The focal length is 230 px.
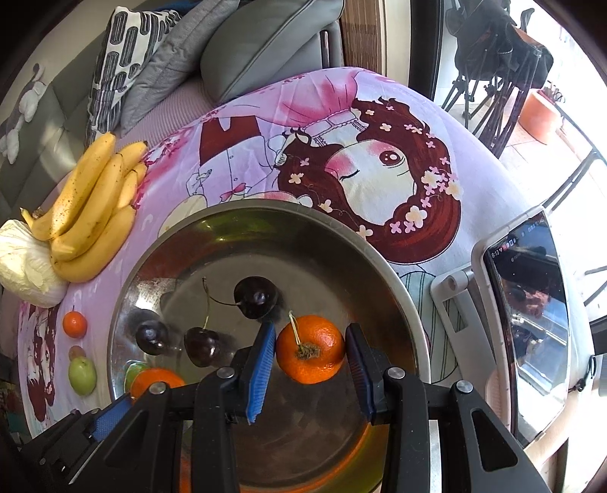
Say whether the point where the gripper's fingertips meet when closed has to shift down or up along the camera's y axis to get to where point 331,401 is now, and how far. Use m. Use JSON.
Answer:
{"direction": "down", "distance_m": 0.048}

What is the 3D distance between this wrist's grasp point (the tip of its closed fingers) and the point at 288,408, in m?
0.06

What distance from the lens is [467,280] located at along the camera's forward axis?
123mm

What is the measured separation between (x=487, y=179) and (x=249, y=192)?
22.1 centimetres

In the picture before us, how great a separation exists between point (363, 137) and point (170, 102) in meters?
0.45

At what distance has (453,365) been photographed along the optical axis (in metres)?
0.12

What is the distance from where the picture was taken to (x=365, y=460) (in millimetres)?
101

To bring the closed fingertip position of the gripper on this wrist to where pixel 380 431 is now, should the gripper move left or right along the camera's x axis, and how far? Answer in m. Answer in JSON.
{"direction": "right", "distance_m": 0.042}

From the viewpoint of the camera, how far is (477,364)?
0.11 metres

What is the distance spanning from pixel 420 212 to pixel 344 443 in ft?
0.56

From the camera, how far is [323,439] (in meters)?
0.12

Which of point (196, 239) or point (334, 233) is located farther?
point (196, 239)

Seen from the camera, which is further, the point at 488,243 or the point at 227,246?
the point at 227,246

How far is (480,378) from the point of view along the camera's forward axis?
0.11 m

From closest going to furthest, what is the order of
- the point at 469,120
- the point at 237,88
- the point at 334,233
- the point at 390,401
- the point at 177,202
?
the point at 390,401, the point at 334,233, the point at 177,202, the point at 237,88, the point at 469,120

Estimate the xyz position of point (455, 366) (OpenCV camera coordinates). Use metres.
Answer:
(0.096, 0.065, 0.121)

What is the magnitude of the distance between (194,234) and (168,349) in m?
0.10

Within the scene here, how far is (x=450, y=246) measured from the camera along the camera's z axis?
149 mm

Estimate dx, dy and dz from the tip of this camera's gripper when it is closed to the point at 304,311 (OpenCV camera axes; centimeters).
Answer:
(-0.3, -0.7, 2.5)

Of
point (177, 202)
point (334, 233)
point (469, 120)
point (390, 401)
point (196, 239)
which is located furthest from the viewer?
point (469, 120)

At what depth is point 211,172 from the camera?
22.2 cm

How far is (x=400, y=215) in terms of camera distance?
16.0 centimetres

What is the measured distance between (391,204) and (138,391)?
0.22 meters

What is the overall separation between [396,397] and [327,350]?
47 mm

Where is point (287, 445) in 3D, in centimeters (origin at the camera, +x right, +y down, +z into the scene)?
(-1.4, 11.9, 12.2)

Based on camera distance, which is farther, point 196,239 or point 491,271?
point 196,239

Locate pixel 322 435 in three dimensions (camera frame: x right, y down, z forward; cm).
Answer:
(0.9, 10.8, 12.2)
